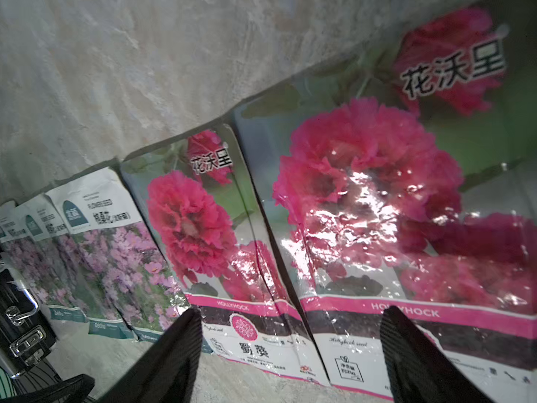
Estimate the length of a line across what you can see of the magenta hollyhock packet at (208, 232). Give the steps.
True size ≈ 17.1 cm
Edge pixels: (172, 139), (260, 368)
Apparent size = √((260 - 172)² + (368 - 139)²) = 245 px
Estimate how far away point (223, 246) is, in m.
0.158
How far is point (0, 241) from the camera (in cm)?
35.8
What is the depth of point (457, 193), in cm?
9.2
